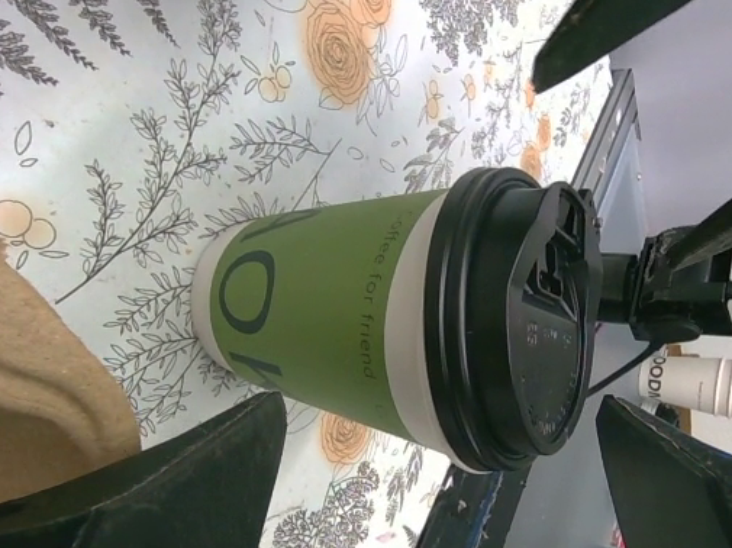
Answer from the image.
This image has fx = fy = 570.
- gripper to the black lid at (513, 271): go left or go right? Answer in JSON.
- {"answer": "right"}
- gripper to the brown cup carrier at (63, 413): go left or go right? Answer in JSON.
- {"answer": "left"}
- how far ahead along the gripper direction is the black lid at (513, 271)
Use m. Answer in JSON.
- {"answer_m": 0.015}
